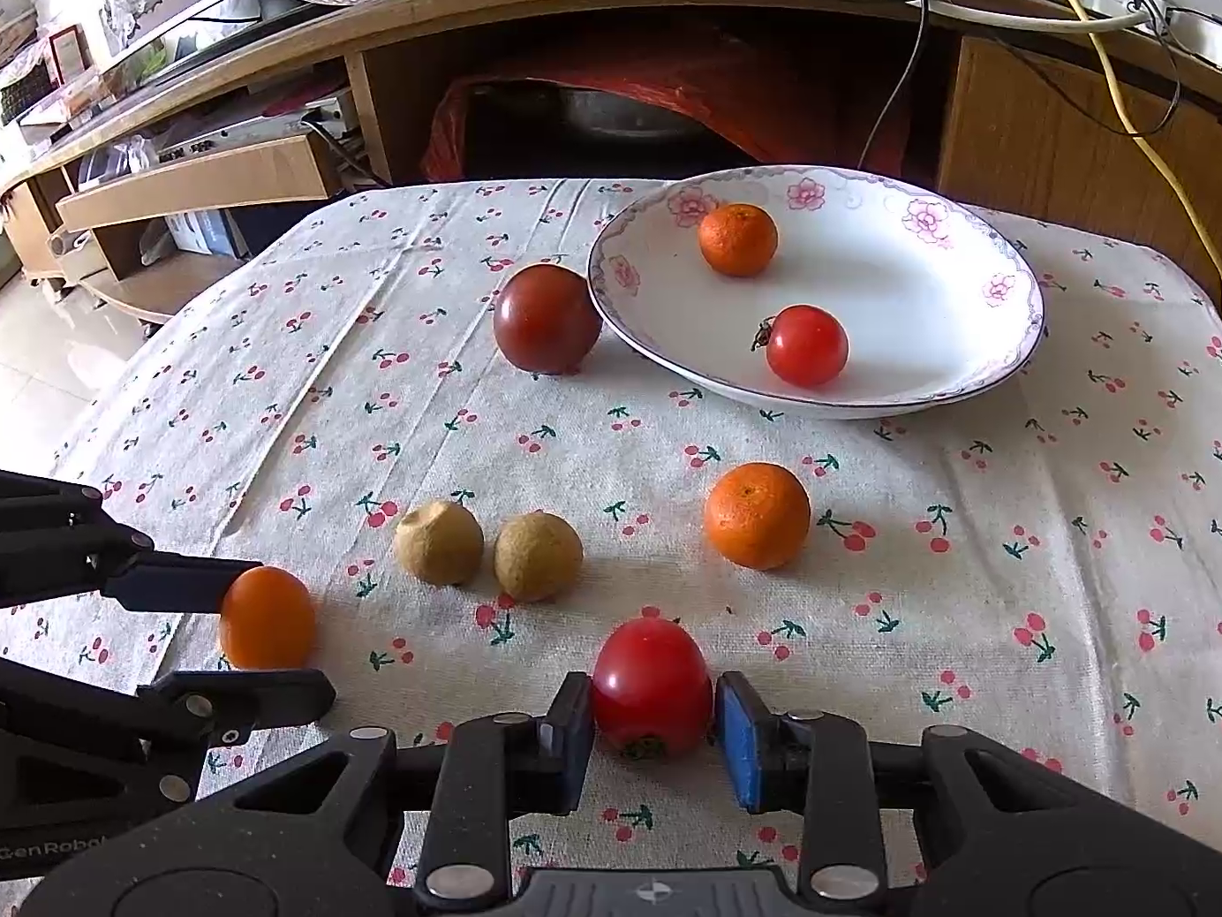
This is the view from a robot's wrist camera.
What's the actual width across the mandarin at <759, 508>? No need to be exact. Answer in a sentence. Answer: Edge to edge, the mandarin at <759, 508> spans 30 mm.
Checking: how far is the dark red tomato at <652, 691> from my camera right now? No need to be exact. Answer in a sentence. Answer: Relative to the camera, the dark red tomato at <652, 691> sits at a depth of 134 mm.
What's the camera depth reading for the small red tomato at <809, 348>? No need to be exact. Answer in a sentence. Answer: The depth at the small red tomato at <809, 348> is 212 mm.
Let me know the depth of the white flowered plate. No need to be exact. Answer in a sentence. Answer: Seen from the camera, the white flowered plate lies at a depth of 254 mm.
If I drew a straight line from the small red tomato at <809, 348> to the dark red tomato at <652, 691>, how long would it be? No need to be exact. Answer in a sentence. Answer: The real-world distance between the small red tomato at <809, 348> and the dark red tomato at <652, 691> is approximately 134 mm.
